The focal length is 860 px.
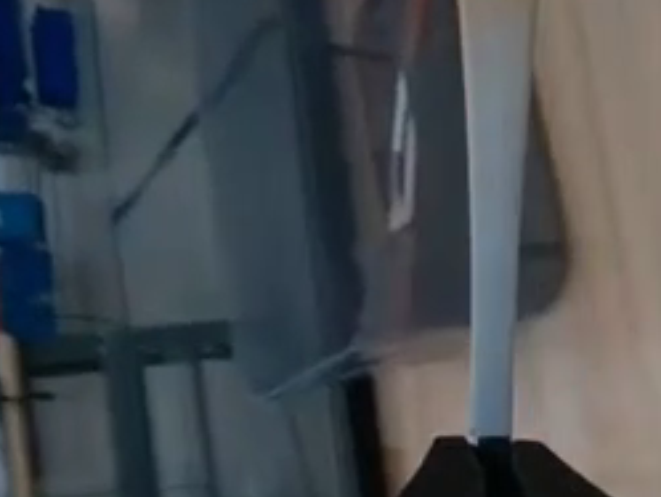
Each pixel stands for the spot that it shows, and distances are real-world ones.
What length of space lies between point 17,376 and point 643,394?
2494 mm

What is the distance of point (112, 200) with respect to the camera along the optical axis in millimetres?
4736

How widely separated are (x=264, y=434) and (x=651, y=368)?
2559 mm

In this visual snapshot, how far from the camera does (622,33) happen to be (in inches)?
10.81

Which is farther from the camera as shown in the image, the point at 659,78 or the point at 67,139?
the point at 67,139

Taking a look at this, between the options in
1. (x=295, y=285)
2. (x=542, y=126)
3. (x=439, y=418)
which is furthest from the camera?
(x=295, y=285)

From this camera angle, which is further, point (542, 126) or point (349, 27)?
point (349, 27)

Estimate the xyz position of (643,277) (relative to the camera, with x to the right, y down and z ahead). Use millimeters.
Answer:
(100, 9, 264)

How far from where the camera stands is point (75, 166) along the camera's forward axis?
4.799 metres

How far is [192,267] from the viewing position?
3.540 meters

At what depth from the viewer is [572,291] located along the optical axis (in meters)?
0.296

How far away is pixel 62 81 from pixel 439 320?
15.990ft

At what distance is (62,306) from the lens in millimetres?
4532

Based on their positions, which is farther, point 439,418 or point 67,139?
point 67,139

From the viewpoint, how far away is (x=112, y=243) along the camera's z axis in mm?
4694

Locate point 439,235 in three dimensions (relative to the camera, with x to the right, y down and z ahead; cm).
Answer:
(3.5, -0.4, 27.7)

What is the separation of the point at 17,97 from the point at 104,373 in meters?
2.544

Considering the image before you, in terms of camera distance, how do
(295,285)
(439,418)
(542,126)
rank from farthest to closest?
(295,285) → (439,418) → (542,126)

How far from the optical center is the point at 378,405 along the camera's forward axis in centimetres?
42.7

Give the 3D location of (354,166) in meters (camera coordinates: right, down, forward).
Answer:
(0.013, -0.041, 0.444)

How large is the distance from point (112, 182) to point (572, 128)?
14.973 feet

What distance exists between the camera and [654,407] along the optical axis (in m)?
0.260

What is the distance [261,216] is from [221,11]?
97 mm
